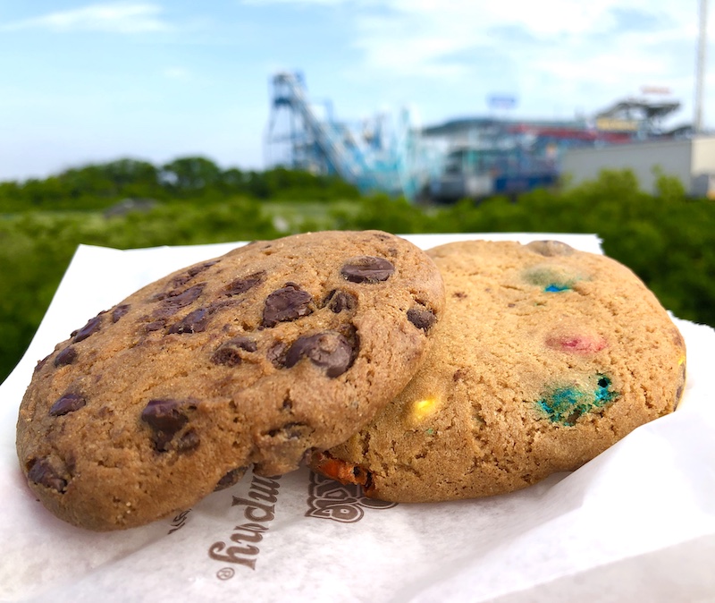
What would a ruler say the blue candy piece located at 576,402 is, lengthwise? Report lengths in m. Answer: 0.015 m
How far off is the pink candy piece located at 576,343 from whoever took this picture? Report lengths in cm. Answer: 17.6 cm
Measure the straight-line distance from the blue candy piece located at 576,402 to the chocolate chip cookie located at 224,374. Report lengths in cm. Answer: 6.8 cm
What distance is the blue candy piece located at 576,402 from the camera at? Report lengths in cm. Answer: 16.4 cm
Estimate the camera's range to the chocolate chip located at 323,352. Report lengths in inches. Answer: 5.9 in
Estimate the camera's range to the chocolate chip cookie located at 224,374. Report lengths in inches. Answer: 6.0 in
